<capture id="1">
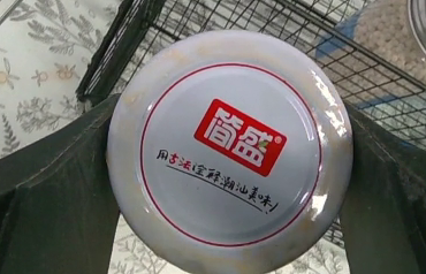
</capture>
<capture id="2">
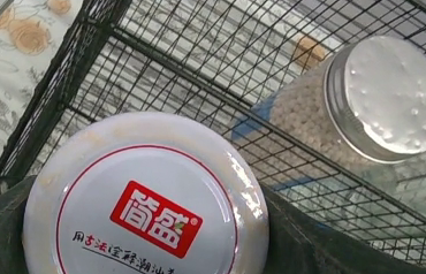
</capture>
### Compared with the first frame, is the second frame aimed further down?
No

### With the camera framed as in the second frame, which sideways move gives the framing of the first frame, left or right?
Left

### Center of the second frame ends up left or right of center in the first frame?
Right

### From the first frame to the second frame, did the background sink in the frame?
Yes

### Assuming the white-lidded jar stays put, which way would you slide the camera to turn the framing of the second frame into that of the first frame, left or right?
Left

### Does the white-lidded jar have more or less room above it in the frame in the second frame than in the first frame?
More

